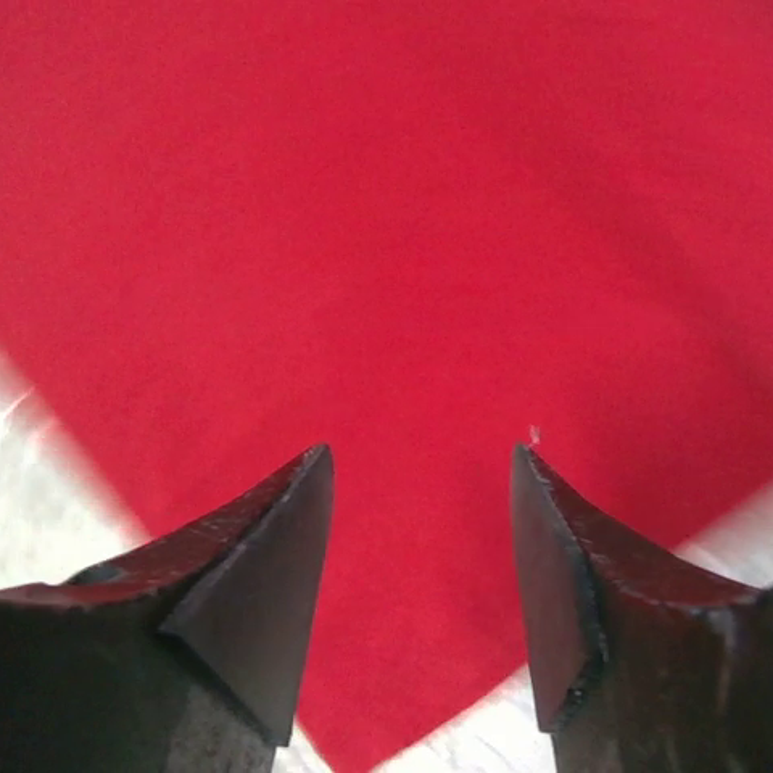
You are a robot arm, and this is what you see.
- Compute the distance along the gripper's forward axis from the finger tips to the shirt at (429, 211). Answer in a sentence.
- Only counting the approach direction, the shirt at (429, 211) is forward of the fingertip plane by 0.125 meters.
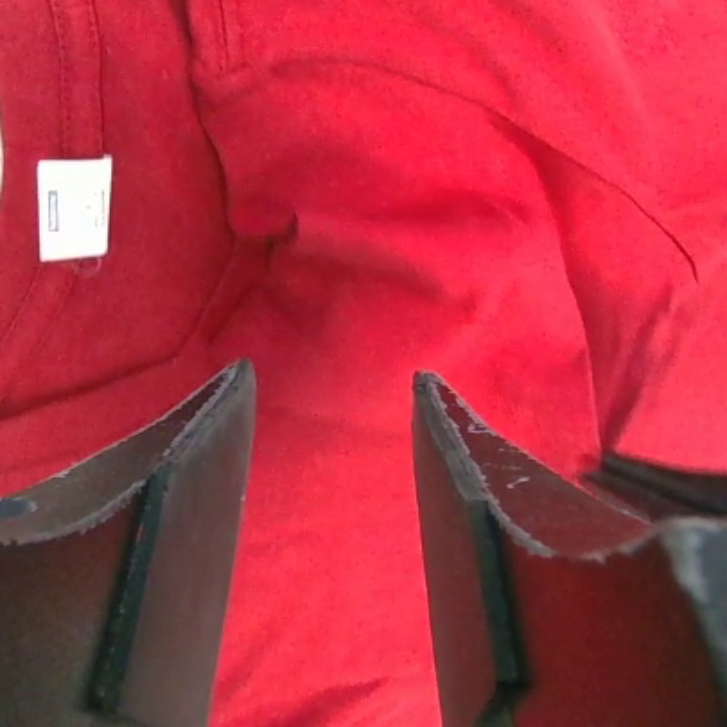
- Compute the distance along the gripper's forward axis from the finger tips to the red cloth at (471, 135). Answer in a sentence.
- Only counting the approach direction, the red cloth at (471, 135) is forward of the fingertip plane by 0.117 meters.
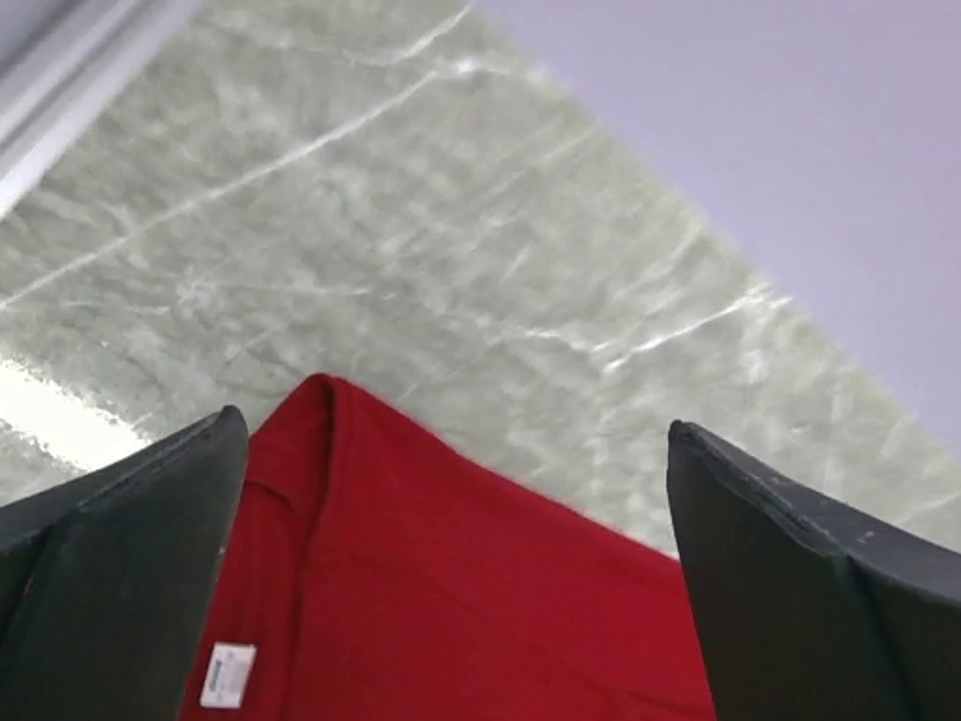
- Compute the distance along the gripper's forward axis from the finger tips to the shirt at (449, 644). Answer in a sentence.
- Only counting the approach direction, the shirt at (449, 644) is forward of the fingertip plane by 0.044 meters.
